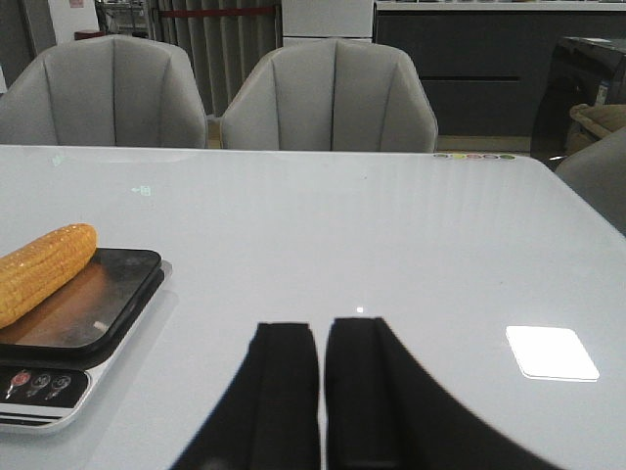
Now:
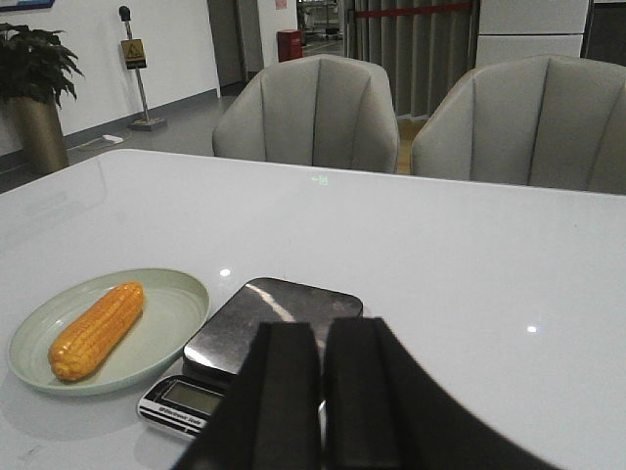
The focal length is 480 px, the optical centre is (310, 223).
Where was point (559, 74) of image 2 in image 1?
[346, 55]
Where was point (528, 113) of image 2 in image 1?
[324, 90]
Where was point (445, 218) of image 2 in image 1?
[252, 181]
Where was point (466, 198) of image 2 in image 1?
[271, 163]
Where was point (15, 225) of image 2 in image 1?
out of view
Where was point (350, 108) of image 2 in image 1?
[152, 89]
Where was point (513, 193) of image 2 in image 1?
[313, 156]
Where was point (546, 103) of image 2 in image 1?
[338, 81]
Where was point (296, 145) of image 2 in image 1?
[96, 132]
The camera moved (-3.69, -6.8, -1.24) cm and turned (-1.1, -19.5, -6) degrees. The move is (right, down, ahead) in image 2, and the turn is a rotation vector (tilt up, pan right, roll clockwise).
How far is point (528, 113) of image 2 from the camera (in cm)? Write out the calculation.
Same point in image 1: (324, 90)
Lens distortion: small
Corrected for the turn = (324, 90) rotated by (1.1, 19.5, 6) degrees = (512, 81)
Parallax in y = 81 − 113 = -32 px
Pixels from centre = 81 − 223 = -142 px
Depth = (focal length × move down − pixels from centre × move ahead) / parallax = (480 × (-6.8) − (-142) × (-1.24)) / (-32) = (-3264 − 176.08) / (-32) = -3440.08 / (-32) = 107.5 cm
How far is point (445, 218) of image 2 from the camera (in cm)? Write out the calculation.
Same point in image 1: (252, 181)
Lens distortion: small
Corrected for the turn = (252, 181) rotated by (1.1, 19.5, 6) degrees = (423, 174)
Parallax in y = 174 − 218 = -44 px
Pixels from centre = 174 − 223 = -49 px
Depth = (focal length × move down − pixels from centre × move ahead) / parallax = (480 × (-6.8) − (-49) × (-1.24)) / (-44) = (-3264 − 60.76) / (-44) = -3324.76 / (-44) = 75.6 cm
